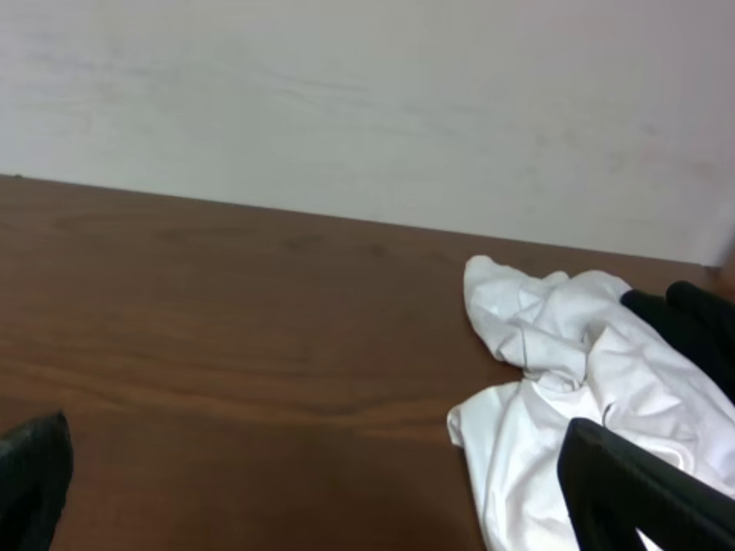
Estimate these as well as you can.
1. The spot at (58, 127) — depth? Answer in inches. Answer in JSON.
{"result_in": 21.1}
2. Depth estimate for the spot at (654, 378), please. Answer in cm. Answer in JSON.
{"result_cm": 37.5}
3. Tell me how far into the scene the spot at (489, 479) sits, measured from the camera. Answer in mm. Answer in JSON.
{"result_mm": 292}
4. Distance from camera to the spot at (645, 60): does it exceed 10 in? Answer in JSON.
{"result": true}
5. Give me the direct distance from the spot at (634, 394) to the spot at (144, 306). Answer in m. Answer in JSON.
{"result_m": 0.368}
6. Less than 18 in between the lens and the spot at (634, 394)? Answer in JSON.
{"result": true}
